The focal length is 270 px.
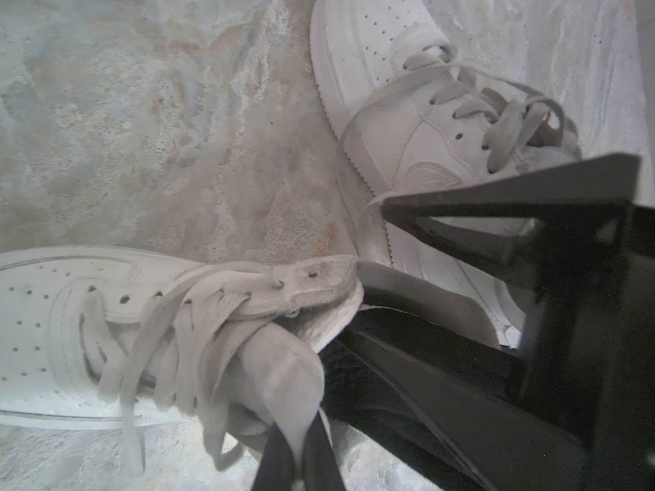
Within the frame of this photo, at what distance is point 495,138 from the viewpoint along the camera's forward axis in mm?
151

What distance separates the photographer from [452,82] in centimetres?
17.4

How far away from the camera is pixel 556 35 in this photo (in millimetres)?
363

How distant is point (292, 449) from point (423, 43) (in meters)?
0.238

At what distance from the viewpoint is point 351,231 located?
234 mm

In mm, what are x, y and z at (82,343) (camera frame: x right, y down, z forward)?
(-124, 46, 123)

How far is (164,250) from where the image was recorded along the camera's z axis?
169 millimetres

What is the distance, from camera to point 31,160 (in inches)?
5.43

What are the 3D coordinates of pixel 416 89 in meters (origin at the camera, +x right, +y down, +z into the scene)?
(0.052, -0.087, 0.177)

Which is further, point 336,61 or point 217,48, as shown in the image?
point 336,61

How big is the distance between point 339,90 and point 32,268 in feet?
0.722

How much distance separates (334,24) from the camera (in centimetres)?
21.2

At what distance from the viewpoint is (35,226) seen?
0.138 m

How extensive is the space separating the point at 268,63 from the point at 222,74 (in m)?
0.035

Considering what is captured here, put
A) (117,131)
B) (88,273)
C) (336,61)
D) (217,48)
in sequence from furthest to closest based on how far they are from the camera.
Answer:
(336,61), (217,48), (117,131), (88,273)

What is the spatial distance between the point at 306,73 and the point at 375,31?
0.055 m

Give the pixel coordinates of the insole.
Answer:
(290, 378)

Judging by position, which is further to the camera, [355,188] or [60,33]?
[355,188]

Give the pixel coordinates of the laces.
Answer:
(174, 344)
